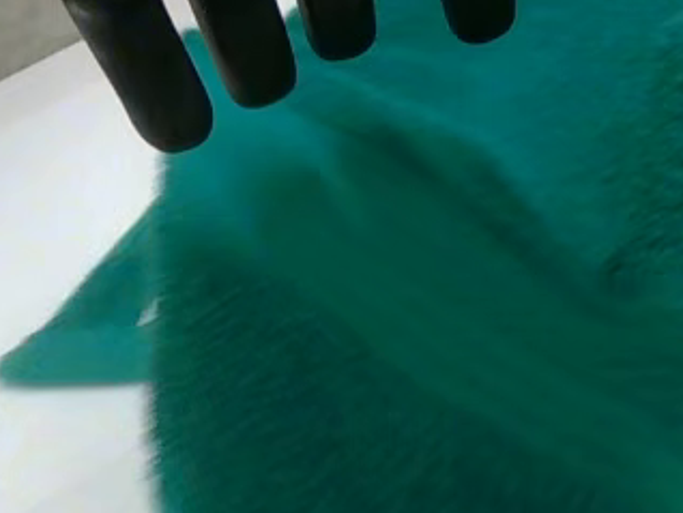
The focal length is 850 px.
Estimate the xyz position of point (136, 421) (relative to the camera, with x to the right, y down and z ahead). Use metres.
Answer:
(-0.053, 0.043, 0.231)

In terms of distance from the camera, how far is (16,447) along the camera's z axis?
0.248 meters

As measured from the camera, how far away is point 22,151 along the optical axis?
19.31 inches

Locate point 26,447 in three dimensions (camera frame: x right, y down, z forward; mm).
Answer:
(-86, 53, 246)

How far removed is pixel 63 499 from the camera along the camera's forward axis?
0.221 metres

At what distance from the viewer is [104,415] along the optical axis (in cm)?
24.0

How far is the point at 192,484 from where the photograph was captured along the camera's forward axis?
0.202m

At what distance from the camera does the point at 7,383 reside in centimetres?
27.9

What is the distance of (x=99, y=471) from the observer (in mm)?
223

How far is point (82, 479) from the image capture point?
22.4cm

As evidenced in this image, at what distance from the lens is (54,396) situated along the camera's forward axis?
0.260 meters

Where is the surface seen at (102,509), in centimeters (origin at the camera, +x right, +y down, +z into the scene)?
(-5.6, 6.1, 21.1)
